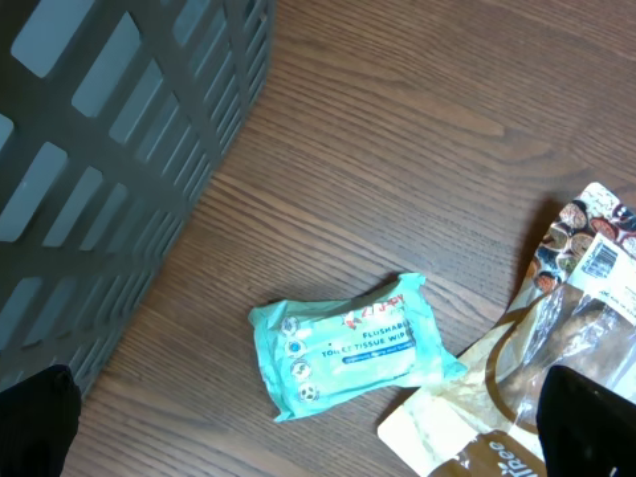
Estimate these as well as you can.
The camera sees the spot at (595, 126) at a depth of 13.2 inches.
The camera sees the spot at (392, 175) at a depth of 12.6 inches.
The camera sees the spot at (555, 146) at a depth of 13.0 inches.
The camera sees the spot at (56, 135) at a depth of 4.2 inches.
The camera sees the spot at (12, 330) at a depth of 5.4 inches.
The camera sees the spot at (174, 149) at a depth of 7.8 inches.
